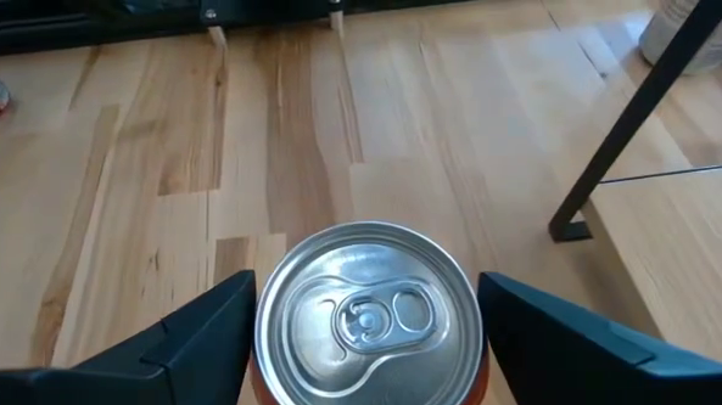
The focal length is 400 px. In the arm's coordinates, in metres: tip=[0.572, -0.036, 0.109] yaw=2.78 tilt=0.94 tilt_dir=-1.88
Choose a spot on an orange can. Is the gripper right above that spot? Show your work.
Orange can: pixel (367, 327)
Spot straight below the gripper: (378, 287)
Gap right in the picture: about -0.004 m
Gap up in the picture: about -0.013 m
Picture right, in the arm's axes = (cos(yaw), sin(yaw)) = (cos(2.78), sin(2.78)) = (-0.935, 0.354)
Picture up, in the arm's axes = (-sin(yaw), cos(yaw)) = (-0.354, -0.935)
Move = gap right * picture right + gap up * picture up = -0.004 * (-0.935, 0.354) + (-0.013) * (-0.354, -0.935) = (0.008, 0.011) m
Goal = tip + move = (0.572, -0.036) + (0.008, 0.011) = (0.580, -0.025) m
Distance to move = sqrt(0.008^2 + 0.011^2) = 0.014 m
Lined up (within 0.02 m)? 0.014 < 0.02, so yes
